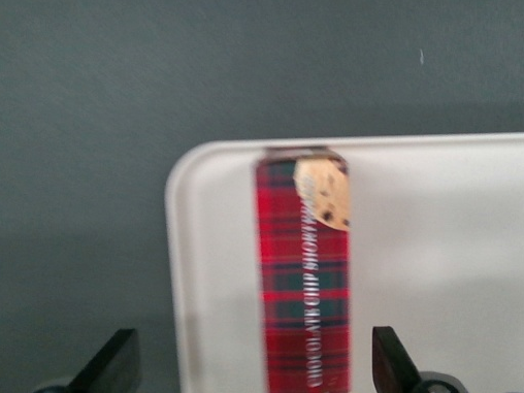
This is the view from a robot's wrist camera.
- the tray seen at 486,258 axial distance ahead of gripper: 3.0 inches
- estimated depth of the red cookie box seen at 303,300: 6.2 inches
- the red cookie box seen at 303,300 in-plane fingertip correction: 0.8 inches right, 0.6 inches up
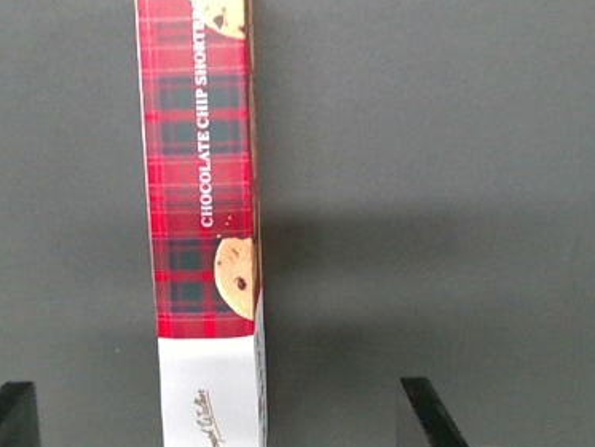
- the box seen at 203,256 axial distance ahead of gripper: 2.9 inches
- the box in-plane fingertip correction: 0.3 inches left, 0.5 inches up
